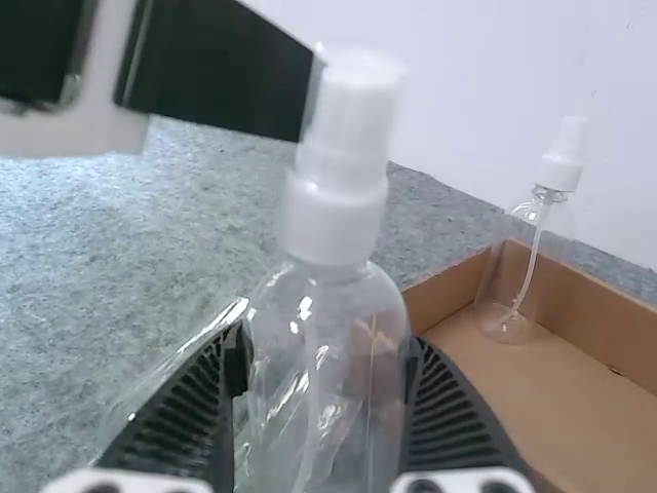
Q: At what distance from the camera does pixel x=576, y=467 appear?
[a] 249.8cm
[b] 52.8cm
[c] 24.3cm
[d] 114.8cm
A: [c] 24.3cm
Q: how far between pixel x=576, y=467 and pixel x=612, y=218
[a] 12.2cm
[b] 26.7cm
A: [b] 26.7cm
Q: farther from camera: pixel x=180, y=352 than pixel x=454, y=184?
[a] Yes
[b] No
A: [b] No
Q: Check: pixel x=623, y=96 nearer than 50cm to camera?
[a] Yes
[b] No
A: [a] Yes
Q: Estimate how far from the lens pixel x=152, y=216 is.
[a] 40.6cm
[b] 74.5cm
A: [a] 40.6cm
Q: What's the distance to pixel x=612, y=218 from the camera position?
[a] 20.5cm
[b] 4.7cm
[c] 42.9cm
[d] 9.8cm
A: [c] 42.9cm
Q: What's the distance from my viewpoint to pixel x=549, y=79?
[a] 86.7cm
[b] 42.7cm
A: [b] 42.7cm
